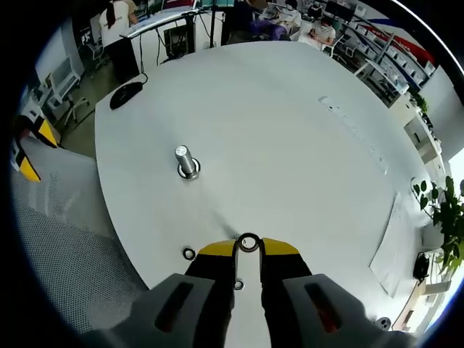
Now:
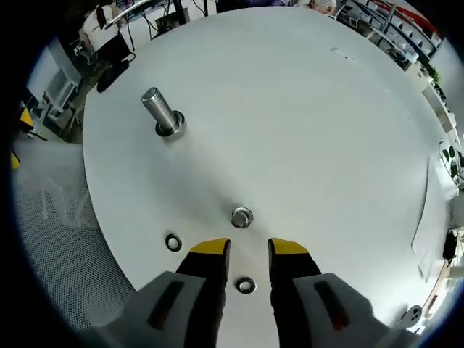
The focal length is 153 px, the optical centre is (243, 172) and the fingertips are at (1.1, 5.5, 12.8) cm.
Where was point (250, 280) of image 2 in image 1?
[241, 280]
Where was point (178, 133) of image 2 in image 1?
[195, 177]
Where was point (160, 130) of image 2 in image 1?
[181, 172]
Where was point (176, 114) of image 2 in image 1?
[194, 161]
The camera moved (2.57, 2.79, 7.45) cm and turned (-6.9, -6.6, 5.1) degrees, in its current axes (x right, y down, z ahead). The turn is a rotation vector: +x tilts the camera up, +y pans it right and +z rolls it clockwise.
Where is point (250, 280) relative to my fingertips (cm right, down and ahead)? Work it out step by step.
Match in image 1: (241, 280)
Lens distortion: too large to triangulate
Depth ≈ 12.2 cm
Right of the camera ≈ 0.7 cm
Down from the camera ≈ 10.5 cm
From the fingertips = (right, down, depth) - fingertips = (0.7, 10.5, 12.2) - (1.1, 5.5, 12.8) = (-0.4, 5.0, -0.6) cm
Between the fingers? no
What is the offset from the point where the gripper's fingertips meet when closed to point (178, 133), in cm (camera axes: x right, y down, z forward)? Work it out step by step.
Match in image 1: (195, 177)
Lens distortion: too large to triangulate
Depth ≈ 15.7 cm
Right of the camera ≈ -7.2 cm
Down from the camera ≈ -4.4 cm
From the fingertips = (right, down, depth) - fingertips = (-7.2, -4.4, 15.7) - (1.1, 5.5, 12.8) = (-8.3, -9.9, 2.9) cm
Between the fingers? no
